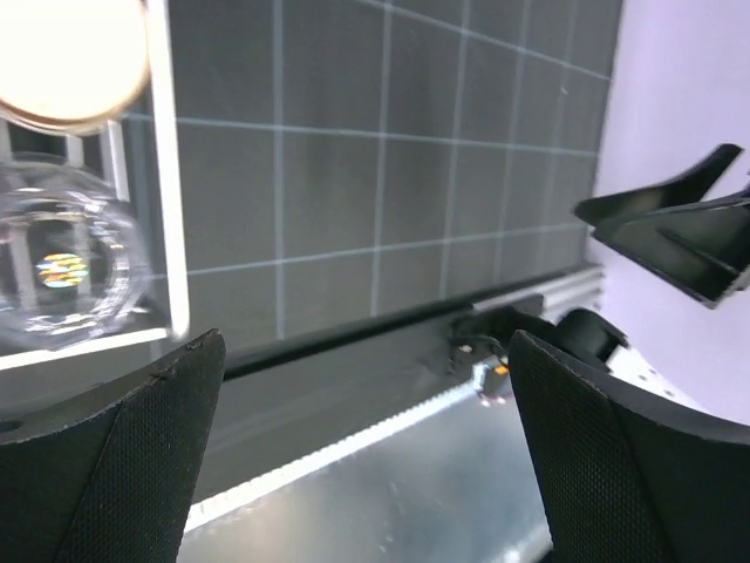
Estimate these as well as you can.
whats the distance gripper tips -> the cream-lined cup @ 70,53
147 mm
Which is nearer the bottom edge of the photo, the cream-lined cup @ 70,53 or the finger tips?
the finger tips
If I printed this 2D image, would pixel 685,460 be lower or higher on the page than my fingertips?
lower
